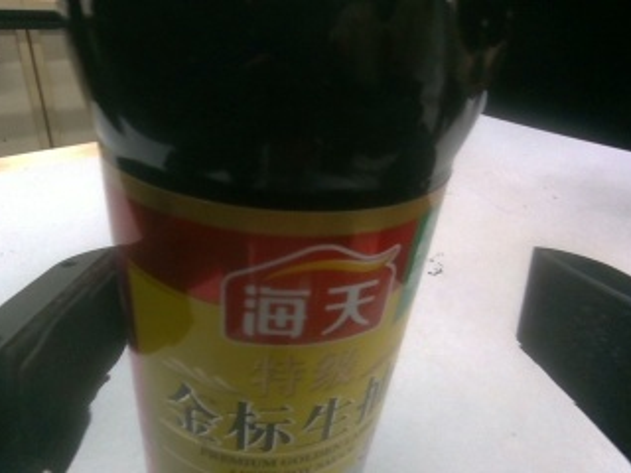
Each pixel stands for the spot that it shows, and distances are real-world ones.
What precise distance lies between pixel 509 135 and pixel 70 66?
1288mm

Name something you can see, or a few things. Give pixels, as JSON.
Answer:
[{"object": "bottle", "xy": [273, 245]}]

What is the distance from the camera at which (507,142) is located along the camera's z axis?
1.810 feet

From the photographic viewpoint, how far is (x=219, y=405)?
7.5cm

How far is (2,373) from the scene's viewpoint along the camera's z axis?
5.2 cm

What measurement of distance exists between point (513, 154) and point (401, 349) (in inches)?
14.77

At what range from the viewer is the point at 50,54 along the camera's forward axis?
1215 mm

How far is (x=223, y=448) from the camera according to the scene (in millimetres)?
80

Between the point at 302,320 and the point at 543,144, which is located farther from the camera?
the point at 543,144

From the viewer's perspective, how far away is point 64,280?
2.75 inches

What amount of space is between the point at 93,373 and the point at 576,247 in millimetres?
353

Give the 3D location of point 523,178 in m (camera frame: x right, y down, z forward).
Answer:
(0.209, -0.059, 0.451)

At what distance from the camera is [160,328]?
72mm

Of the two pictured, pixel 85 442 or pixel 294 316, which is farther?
pixel 85 442

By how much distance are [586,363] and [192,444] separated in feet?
0.239

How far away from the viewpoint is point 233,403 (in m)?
0.075

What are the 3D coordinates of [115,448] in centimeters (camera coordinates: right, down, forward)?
(-7.8, 8.2, 15.9)

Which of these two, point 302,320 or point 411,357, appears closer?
point 302,320
